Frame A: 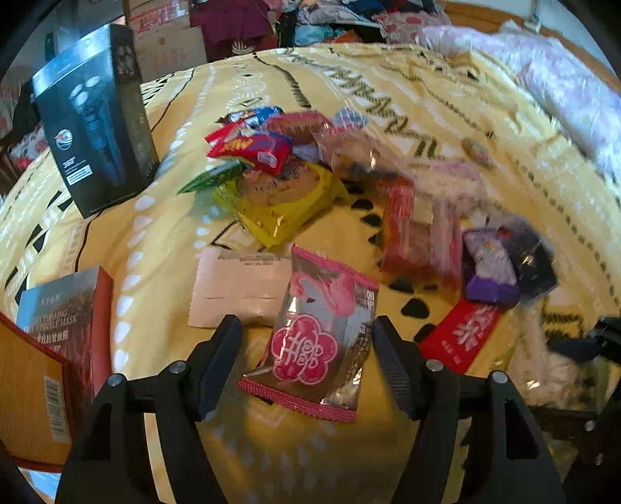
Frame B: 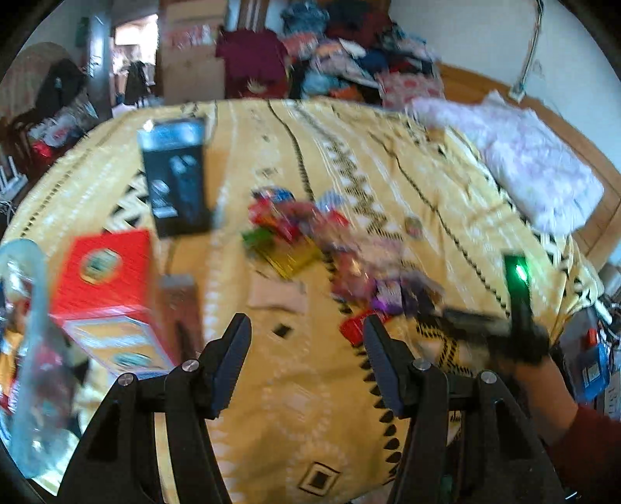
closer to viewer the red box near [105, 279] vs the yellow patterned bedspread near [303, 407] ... The red box
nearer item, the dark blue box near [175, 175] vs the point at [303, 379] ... The point at [303, 379]
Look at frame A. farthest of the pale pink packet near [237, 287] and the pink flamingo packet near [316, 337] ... The pale pink packet
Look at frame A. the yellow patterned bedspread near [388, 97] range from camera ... 355 mm
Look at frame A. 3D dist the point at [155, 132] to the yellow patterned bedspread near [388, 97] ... 407 mm
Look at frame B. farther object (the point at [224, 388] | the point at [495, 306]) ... The point at [495, 306]
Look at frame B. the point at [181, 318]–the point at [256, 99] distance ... 1208 mm
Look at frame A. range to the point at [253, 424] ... 88 mm
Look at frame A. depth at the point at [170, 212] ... 161 mm
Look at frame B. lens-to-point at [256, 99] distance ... 1037 mm
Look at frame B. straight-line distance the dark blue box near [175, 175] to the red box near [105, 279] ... 231 mm
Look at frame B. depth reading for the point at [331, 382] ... 246 mm
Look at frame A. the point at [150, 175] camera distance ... 196 mm
